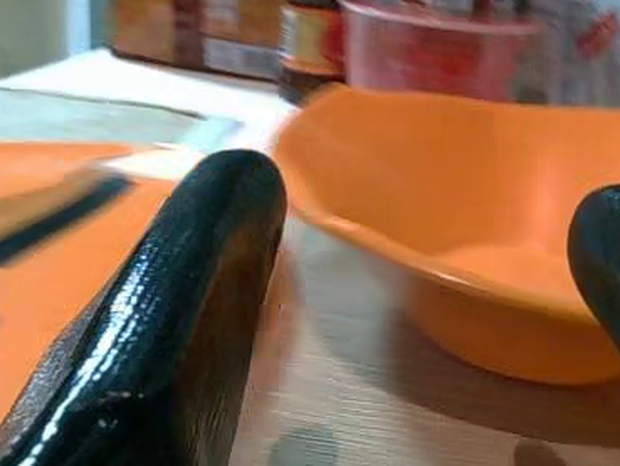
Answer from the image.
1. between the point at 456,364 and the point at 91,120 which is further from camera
Comparing the point at 456,364 with the point at 91,120, the object at greater depth is the point at 91,120.
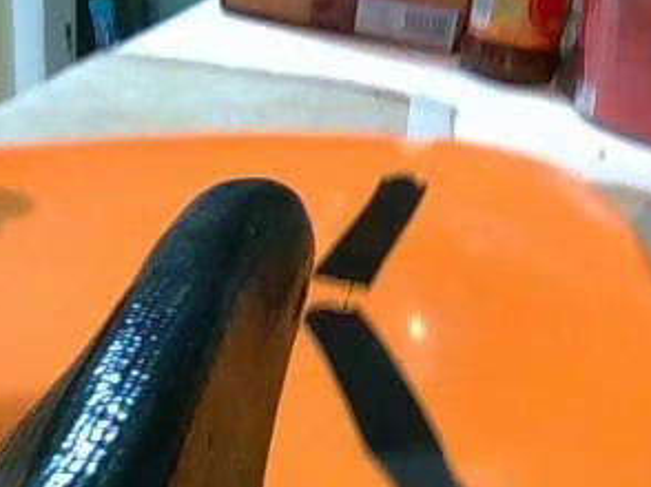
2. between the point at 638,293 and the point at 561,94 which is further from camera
Comparing the point at 638,293 with the point at 561,94, the object at greater depth is the point at 561,94.
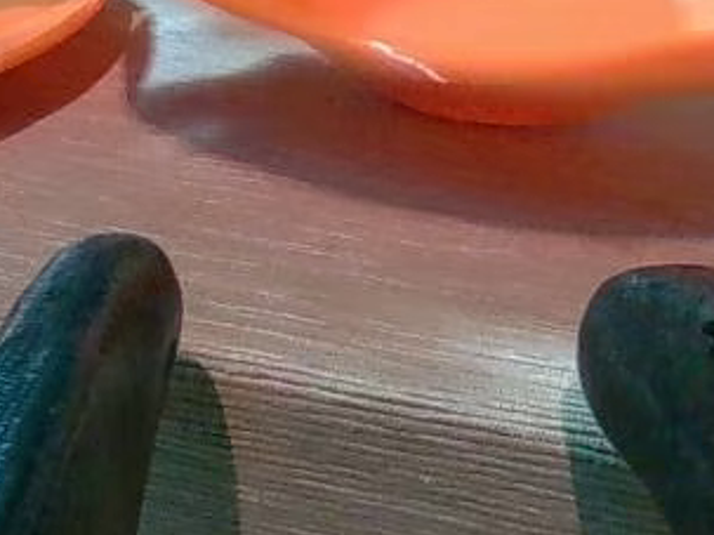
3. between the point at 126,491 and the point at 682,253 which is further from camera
Comparing the point at 126,491 with the point at 682,253, the object at greater depth is the point at 682,253.
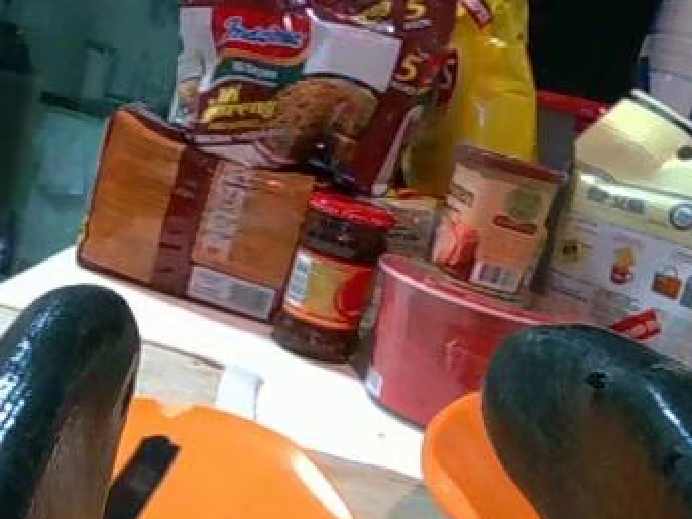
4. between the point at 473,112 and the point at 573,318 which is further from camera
Comparing the point at 473,112 with the point at 573,318, the object at greater depth is the point at 473,112.
